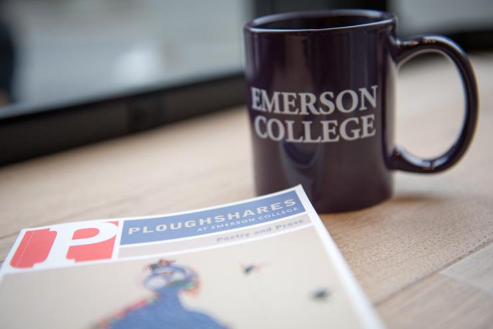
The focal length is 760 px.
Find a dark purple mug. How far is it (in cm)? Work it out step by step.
Location: (336, 104)
Edges: (244, 40), (442, 170)
Span in pixels = √((442 − 244)² + (170 − 40)²) = 237 px
Physical span ≈ 12.4 cm
Distance = focal length × physical span / span in pixels = 760 × 12.4 / 237 = 39.8 cm
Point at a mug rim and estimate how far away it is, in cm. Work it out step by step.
Location: (322, 13)
Edges: (244, 25), (395, 16)
Span in pixels = √((395 − 244)² + (25 − 16)²) = 151 px
Physical span ≈ 8.3 cm
Distance = focal length × physical span / span in pixels = 760 × 8.3 / 151 = 41.8 cm
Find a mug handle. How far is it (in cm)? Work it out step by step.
Location: (471, 103)
Edges: (436, 171), (443, 36)
Span in pixels = √((443 − 436)² + (171 − 36)²) = 135 px
Physical span ≈ 7.1 cm
Distance = focal length × physical span / span in pixels = 760 × 7.1 / 135 = 40.0 cm
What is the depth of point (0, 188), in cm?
47.9
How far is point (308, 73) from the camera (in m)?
0.385
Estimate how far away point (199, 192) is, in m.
0.456
